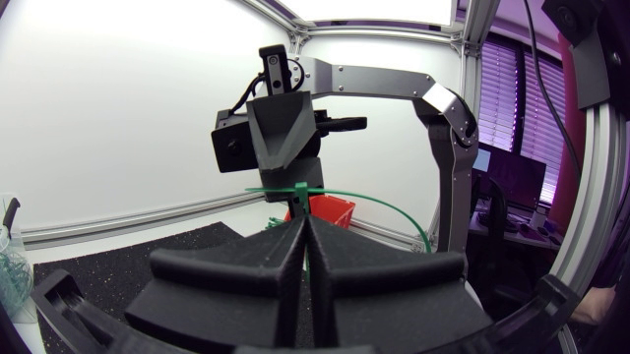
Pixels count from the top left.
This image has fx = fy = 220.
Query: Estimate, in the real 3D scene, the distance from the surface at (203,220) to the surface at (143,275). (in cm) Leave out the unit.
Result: 34.0
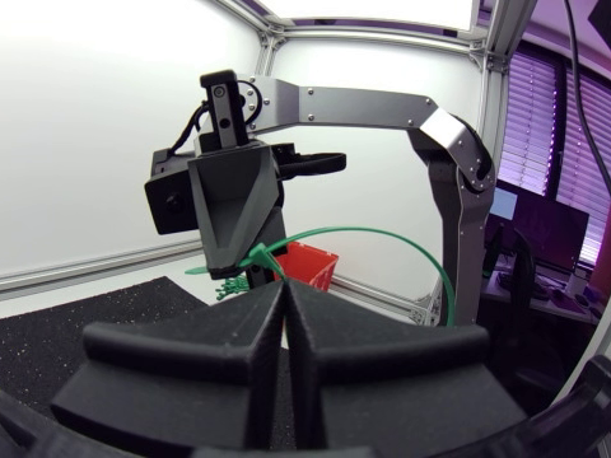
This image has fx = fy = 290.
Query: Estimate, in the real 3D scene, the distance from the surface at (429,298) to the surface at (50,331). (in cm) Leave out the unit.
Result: 87.0
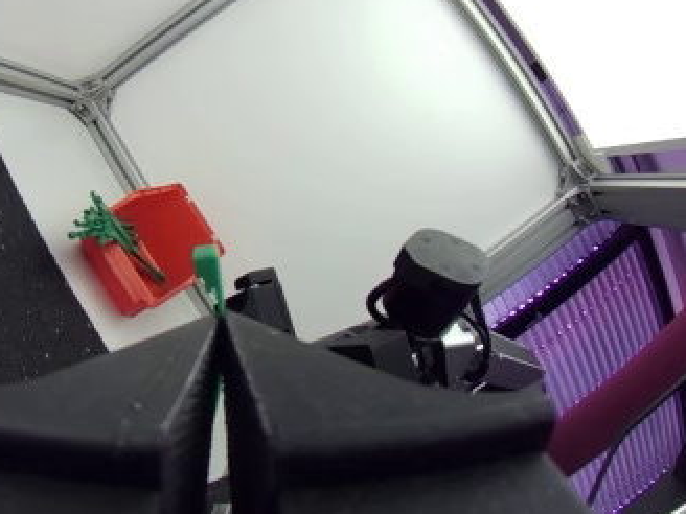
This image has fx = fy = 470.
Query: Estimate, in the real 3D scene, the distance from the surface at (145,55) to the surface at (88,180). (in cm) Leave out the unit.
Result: 28.7
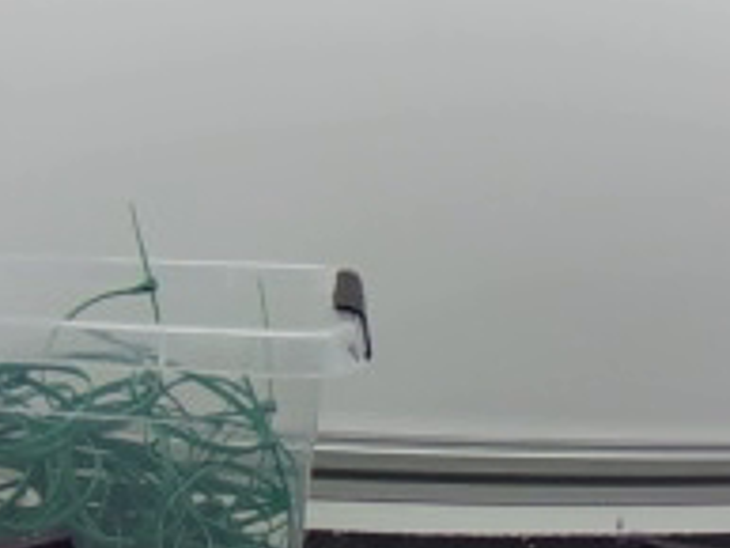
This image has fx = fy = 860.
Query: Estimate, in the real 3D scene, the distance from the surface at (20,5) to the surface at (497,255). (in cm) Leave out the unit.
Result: 40.1
